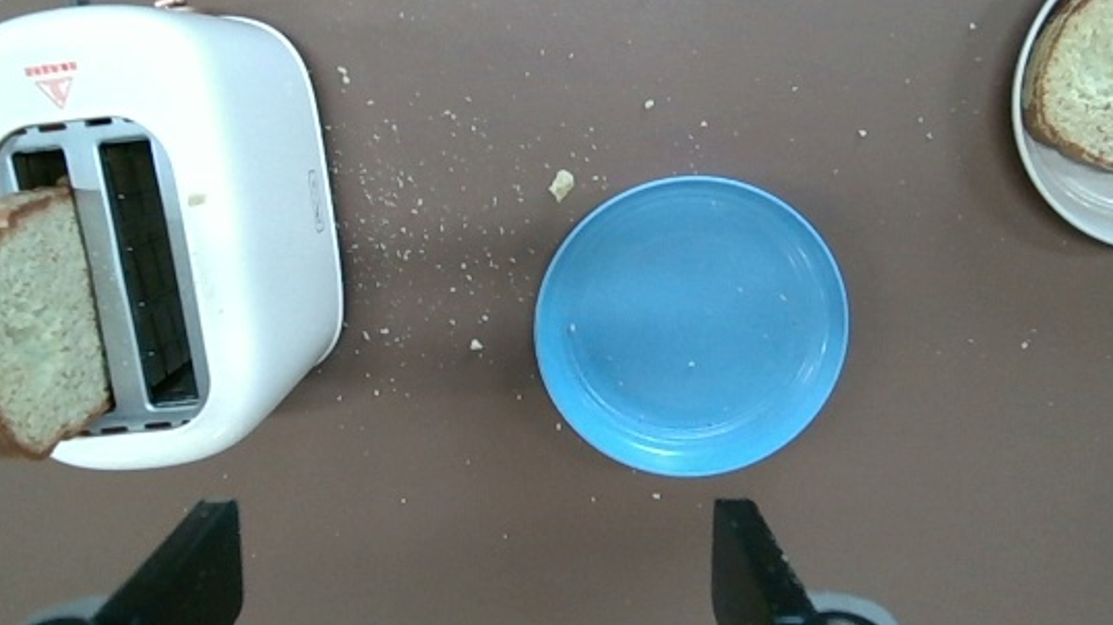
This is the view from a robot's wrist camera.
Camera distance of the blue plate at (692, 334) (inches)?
Maybe 20.9 in.
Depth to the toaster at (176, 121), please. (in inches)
14.1 in.
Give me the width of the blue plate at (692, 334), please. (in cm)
19.8 cm, roughly.
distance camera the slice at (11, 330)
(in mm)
Its depth is about 325 mm.
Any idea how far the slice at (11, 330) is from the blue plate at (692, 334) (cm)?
About 38.0 cm apart.
